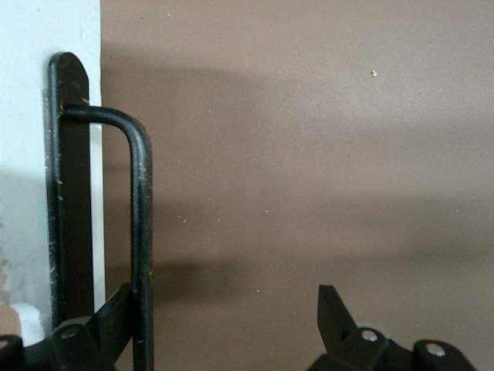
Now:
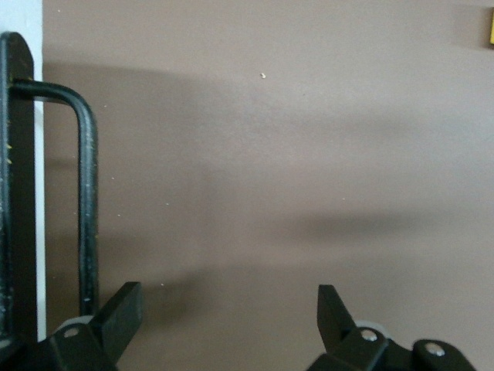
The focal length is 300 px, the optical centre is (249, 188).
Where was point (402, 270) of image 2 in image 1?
out of view
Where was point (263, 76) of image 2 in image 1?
[374, 74]
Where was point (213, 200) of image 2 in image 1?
[311, 208]
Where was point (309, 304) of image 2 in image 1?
[406, 324]
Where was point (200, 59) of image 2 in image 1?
[306, 57]
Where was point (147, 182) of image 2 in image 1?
[246, 187]
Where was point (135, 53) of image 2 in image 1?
[240, 53]
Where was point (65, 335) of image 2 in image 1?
on the gripper
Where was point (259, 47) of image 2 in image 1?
[372, 40]
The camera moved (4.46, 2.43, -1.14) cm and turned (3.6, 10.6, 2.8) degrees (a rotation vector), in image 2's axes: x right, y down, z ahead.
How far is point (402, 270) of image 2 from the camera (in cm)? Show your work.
Match in image 1: out of view, so can't triangulate
Depth ≈ 36.9 cm
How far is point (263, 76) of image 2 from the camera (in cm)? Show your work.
Match in image 1: (374, 74)
Lens distortion: small
With the camera's turn undone = (374, 74) rotated by (-3.6, -10.6, -2.8) degrees = (306, 96)
Shift in x = 306 - 263 = 43 px
Pixels from centre = 306 - 249 = 57 px
Depth = (focal length * move right - pixels from centre * move ahead) / shift = (300 * 4.46 - 57 * (-1.14)) / 43 = (1338 - (-64.98)) / 43 = 1402.98 / 43 = 32.6 cm
